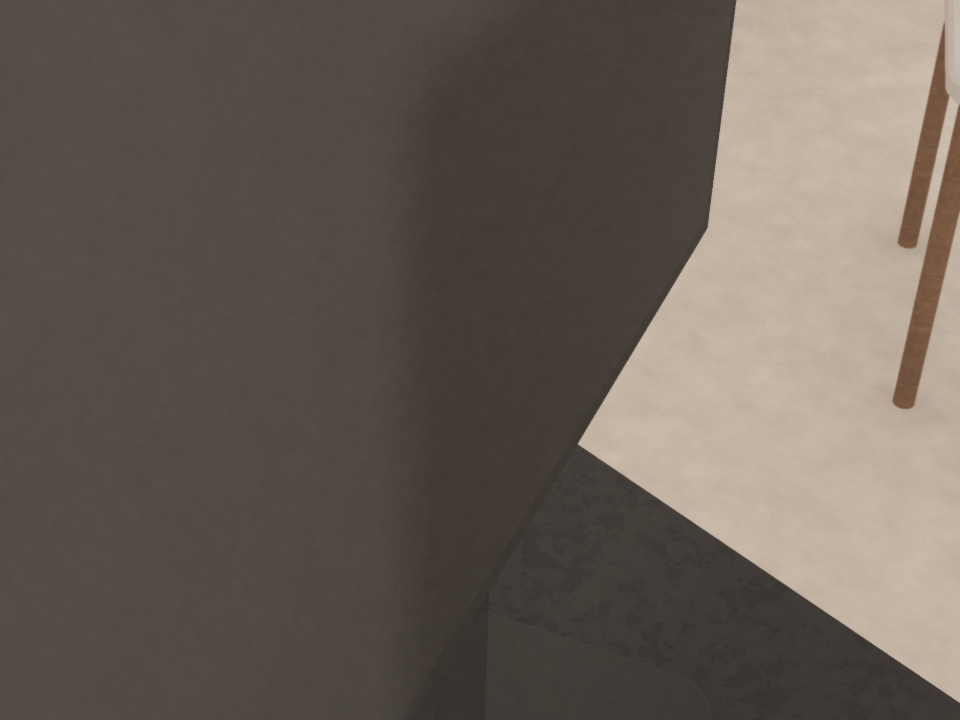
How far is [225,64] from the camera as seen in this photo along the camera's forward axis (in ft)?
1.15

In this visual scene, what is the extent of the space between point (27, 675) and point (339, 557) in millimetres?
158

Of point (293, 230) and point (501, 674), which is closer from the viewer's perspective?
point (293, 230)

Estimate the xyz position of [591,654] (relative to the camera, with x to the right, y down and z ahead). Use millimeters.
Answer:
(54, 143, 803)

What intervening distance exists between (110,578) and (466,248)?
0.20m

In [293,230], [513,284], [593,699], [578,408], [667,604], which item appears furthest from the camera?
[667,604]

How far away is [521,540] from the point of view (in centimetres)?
87.9

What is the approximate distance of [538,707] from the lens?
776mm

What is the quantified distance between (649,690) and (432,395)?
31.1 centimetres

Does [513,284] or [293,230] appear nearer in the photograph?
[293,230]

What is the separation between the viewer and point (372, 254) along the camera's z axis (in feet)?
1.48

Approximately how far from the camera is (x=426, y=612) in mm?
584

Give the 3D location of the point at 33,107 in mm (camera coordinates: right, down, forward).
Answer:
(-78, -44, 290)

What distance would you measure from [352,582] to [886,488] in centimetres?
157.5

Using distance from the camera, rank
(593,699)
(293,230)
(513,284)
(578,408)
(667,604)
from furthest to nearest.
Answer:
(667,604) → (593,699) → (578,408) → (513,284) → (293,230)

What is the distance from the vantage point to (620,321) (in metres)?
0.74

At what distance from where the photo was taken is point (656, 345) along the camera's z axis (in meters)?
2.20

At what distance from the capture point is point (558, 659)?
2.624 ft

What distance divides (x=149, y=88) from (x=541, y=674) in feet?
1.70

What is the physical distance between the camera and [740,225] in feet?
8.01

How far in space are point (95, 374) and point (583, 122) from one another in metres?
0.31

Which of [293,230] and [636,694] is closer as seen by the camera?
[293,230]

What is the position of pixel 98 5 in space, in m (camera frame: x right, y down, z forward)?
(-0.069, -0.064, 0.300)
